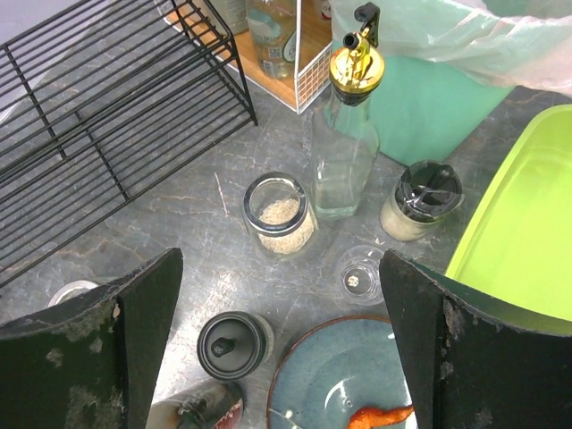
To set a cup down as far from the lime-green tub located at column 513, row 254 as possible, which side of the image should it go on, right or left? left
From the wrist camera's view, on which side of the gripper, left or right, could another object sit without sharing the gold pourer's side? left
